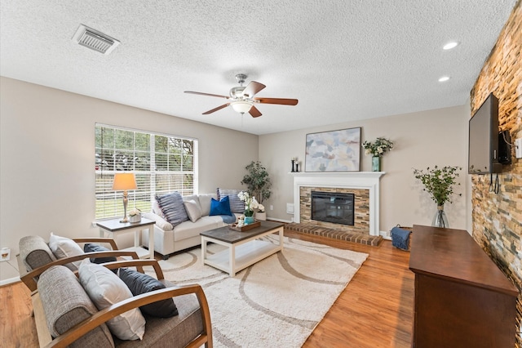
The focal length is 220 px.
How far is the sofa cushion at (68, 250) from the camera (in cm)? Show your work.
Opposite edges: (49, 241), (82, 260)
True span ≈ 31.5 cm
Span in pixels = √((82 − 49)² + (260 − 241)²) = 38 px
Distance from the camera = focal length × true span / span in pixels = 220 × 31.5 / 38 = 182.4 cm
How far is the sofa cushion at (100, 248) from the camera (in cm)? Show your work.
Opposite edges: (84, 244), (116, 260)
True span ≈ 33.1 cm
Span in pixels = √((116 − 84)² + (260 − 244)²) = 36 px
Distance from the camera = focal length × true span / span in pixels = 220 × 33.1 / 36 = 202.3 cm
